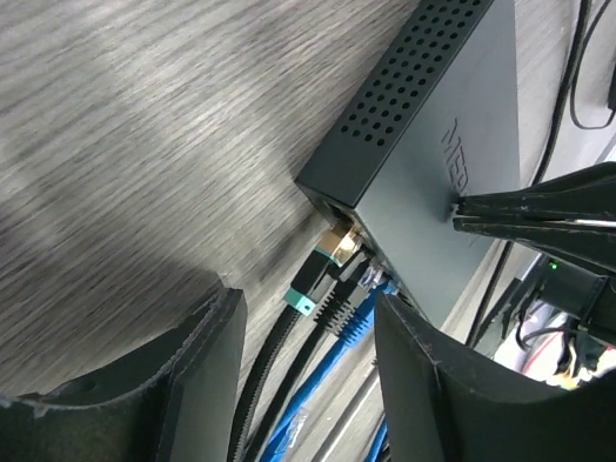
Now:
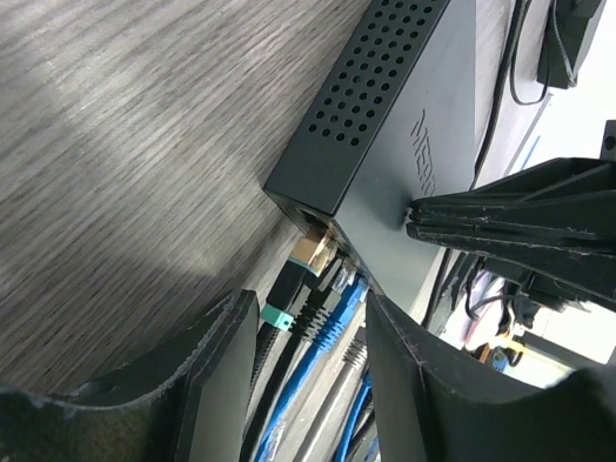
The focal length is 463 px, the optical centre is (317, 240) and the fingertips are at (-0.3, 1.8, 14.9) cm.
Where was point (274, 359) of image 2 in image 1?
[296, 346]
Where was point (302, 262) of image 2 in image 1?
[327, 252]
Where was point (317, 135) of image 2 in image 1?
[348, 135]
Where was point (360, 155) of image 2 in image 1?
[384, 154]
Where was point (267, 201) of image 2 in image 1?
[298, 193]
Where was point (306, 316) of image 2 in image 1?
[331, 308]
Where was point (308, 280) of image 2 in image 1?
[331, 269]
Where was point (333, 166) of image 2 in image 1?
[358, 163]
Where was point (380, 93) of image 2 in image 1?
[408, 99]
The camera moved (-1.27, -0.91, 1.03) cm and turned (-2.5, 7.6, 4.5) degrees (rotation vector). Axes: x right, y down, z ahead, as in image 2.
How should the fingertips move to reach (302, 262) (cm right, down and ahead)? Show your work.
Match in image 1: (327, 252)
Lens distortion: small
Corrected for the turn = (327, 252) rotated by (2.5, -7.6, -4.5) degrees = (266, 233)
Shift in x = 266 - 302 = -36 px
Pixels from centre = 266 - 317 = -51 px
Depth = (focal length * move right - pixels from centre * move ahead) / shift = (463 * (-1.27) - (-51) * 1.03) / (-36) = (-588.01 - (-52.53)) / (-36) = -535.48 / (-36) = 14.9 cm
Right of the camera = (x - centre x) * depth / focal length = (302 - 317) * 14.9 / 463 = -0.5 cm
Down from the camera = (y - centre y) * depth / focal length = (262 - 240) * 14.9 / 463 = 0.7 cm
From the fingertips = (right, down, depth) - fingertips = (-0.5, 0.7, 14.9) - (-0.3, 1.8, 14.9) = (-0.2, -1.1, 0.0) cm
If I closed now, would that point be between the fingertips? maybe
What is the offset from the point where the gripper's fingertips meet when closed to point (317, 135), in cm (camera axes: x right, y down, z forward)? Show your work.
Match in image 1: (348, 135)
Lens distortion: small
Corrected for the turn = (348, 135) rotated by (2.5, -7.6, -4.5) degrees = (277, 114)
Shift in x = 277 - 317 = -40 px
Pixels from centre = 277 - 317 = -40 px
Depth = (focal length * move right - pixels from centre * move ahead) / shift = (463 * (-1.27) - (-40) * 1.03) / (-40) = (-588.01 - (-41.2)) / (-40) = -546.81 / (-40) = 13.7 cm
Right of the camera = (x - centre x) * depth / focal length = (317 - 317) * 13.7 / 463 = 0.0 cm
Down from the camera = (y - centre y) * depth / focal length = (135 - 240) * 13.7 / 463 = -3.1 cm
From the fingertips = (right, down, depth) - fingertips = (0.0, -3.1, 13.7) - (-0.3, 1.8, 14.9) = (0.3, -4.9, -1.2) cm
If I closed now, would that point be between the fingertips? no
